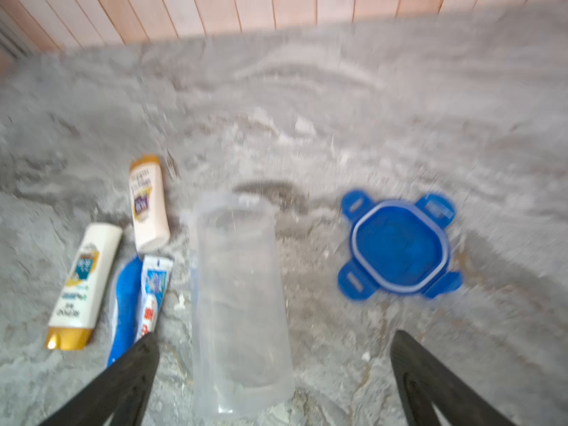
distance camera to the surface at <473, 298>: 0.21m.
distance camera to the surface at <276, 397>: 0.20m.
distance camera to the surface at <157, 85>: 0.41m.
